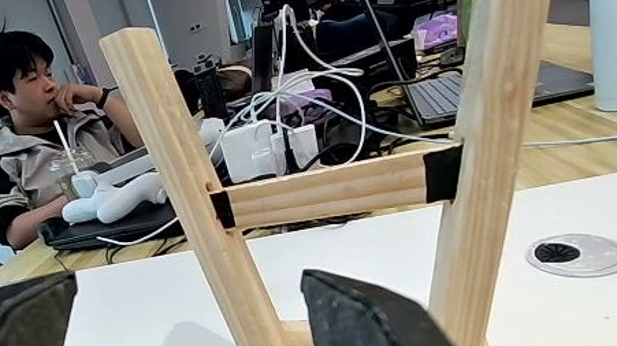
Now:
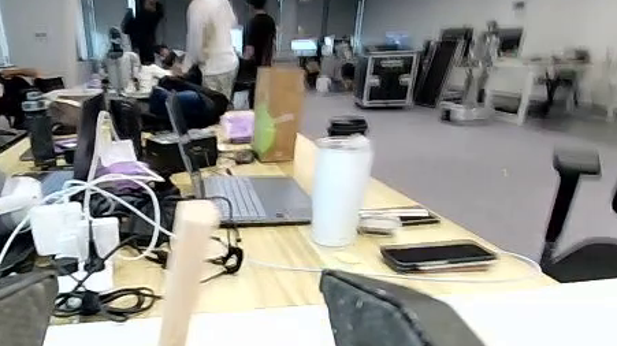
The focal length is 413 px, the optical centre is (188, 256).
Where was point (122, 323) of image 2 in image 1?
[346, 224]
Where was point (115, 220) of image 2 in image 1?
[311, 127]
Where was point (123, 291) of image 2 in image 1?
hidden
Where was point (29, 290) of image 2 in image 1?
on the gripper
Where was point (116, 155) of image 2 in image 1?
[293, 90]
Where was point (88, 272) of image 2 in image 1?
hidden
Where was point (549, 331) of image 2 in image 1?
out of view
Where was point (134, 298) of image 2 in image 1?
hidden
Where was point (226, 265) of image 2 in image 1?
hidden
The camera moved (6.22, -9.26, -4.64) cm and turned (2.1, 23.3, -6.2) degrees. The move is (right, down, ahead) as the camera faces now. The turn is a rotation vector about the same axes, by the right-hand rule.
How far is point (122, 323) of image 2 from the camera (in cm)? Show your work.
Match in image 1: (346, 224)
Lens distortion: small
Corrected for the turn = (346, 224) rotated by (-2.1, -23.3, 6.2) degrees = (173, 248)
Disparity in y = 248 - 323 = -75 px
Pixels from centre = 248 - 256 = -8 px
Depth = (focal length · move down - pixels from centre · move ahead) / disparity = (413 · (-9.26) - (-8) · (-4.64)) / (-75) = (-3824.38 - 37.12) / (-75) = -3861.5 / (-75) = 51.5 cm
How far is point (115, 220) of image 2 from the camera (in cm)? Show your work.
Match in image 1: (311, 127)
Lens distortion: small
Corrected for the turn = (311, 127) rotated by (-2.1, -23.3, 6.2) degrees = (151, 153)
Disparity in y = 153 - 220 = -67 px
Pixels from centre = 153 - 256 = -103 px
Depth = (focal length · move down - pixels from centre · move ahead) / disparity = (413 · (-9.26) - (-103) · (-4.64)) / (-67) = (-3824.38 - 477.92) / (-67) = -4302.3 / (-67) = 64.2 cm
